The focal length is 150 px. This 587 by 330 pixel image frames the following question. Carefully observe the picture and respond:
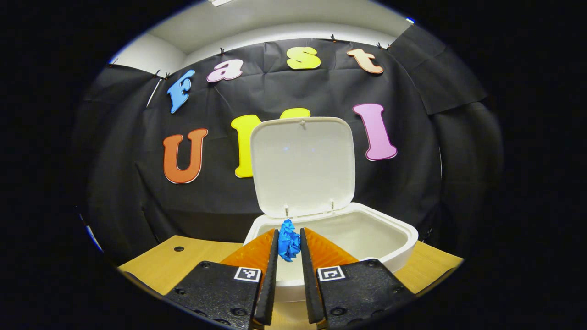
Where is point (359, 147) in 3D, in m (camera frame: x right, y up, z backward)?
(0.280, 0.107, -0.554)

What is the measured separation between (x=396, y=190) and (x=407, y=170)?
0.121m

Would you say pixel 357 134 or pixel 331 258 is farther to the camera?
pixel 357 134

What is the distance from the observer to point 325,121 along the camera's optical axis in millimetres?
246

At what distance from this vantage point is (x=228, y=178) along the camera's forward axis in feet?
1.828

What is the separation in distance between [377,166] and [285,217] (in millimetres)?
490

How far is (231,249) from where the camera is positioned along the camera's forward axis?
0.471 m

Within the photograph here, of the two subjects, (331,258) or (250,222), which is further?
(250,222)

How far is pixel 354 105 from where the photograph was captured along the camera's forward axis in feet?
1.841

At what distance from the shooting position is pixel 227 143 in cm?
58.5

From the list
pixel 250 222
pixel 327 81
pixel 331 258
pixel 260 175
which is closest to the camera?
pixel 331 258

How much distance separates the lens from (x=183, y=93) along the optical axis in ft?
1.886

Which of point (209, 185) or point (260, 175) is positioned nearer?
point (260, 175)

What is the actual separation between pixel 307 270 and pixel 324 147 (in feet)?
0.733

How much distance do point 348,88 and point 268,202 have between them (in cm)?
69.3

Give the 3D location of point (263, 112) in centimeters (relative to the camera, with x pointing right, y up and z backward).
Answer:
(-12.8, 28.8, -59.6)

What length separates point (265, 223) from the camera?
9.55 inches

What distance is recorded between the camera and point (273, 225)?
24.3cm

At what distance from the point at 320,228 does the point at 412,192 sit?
589mm

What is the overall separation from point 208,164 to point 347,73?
86.0 centimetres

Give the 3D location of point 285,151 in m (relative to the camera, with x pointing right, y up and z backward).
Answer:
(-0.010, 0.037, -0.247)

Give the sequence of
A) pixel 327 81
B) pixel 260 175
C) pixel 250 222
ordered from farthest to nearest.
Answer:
pixel 327 81 > pixel 250 222 > pixel 260 175

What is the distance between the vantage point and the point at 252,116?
1.952 ft
